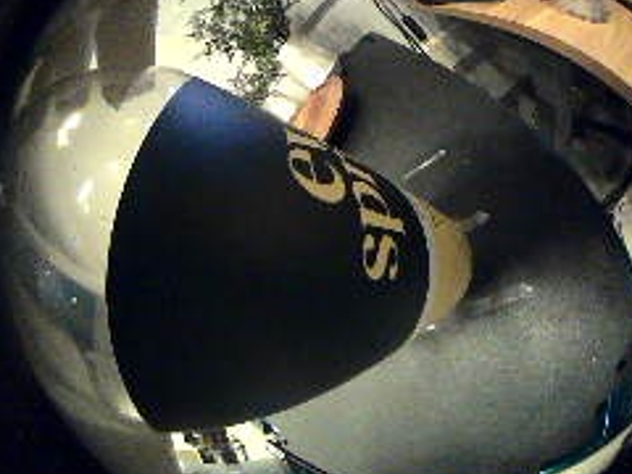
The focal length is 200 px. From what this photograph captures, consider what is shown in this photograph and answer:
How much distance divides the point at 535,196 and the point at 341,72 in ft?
1.640

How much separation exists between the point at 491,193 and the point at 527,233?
0.043m

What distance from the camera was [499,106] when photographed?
10.2cm

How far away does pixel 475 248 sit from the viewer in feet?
0.383

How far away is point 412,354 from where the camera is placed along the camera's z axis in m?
0.144

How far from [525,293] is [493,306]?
0.024 m

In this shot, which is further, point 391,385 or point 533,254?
point 391,385

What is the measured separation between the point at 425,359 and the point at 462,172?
0.163 metres

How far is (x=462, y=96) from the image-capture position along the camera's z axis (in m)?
0.134

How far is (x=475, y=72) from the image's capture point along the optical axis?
1.392ft

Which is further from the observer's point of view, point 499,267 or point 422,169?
point 422,169

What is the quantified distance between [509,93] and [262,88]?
3.412 ft

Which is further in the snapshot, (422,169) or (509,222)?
(422,169)

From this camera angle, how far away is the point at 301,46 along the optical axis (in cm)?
30.5

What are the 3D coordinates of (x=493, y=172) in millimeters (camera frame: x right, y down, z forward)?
(138, -48, 109)

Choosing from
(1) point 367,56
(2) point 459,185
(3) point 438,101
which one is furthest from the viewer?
(1) point 367,56

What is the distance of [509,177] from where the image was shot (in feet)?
0.320

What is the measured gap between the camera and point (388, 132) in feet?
0.713

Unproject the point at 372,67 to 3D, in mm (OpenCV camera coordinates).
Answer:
(97, -333, 288)

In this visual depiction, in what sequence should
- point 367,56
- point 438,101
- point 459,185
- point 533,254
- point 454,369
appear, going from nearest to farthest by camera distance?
1. point 533,254
2. point 454,369
3. point 459,185
4. point 438,101
5. point 367,56

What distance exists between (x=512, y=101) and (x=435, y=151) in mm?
983

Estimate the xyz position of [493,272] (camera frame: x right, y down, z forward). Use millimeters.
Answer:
(122, 30, 103)

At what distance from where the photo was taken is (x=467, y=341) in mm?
109
